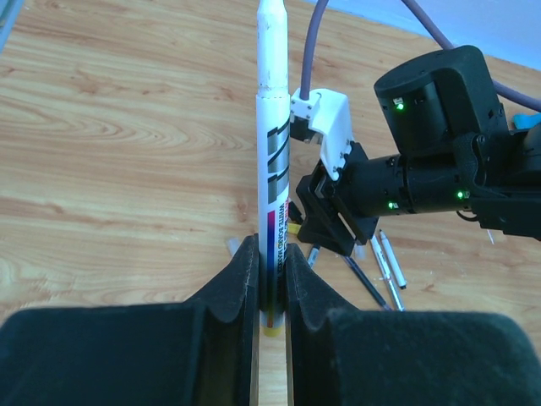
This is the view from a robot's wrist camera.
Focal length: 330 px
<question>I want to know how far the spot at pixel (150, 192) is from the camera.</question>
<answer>15.9 inches</answer>
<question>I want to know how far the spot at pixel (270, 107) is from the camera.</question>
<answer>3.6 inches</answer>
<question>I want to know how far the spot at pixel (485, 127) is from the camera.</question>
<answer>8.7 inches</answer>
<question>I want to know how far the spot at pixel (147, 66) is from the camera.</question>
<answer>18.3 inches</answer>
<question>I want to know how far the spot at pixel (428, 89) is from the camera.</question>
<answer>8.6 inches</answer>
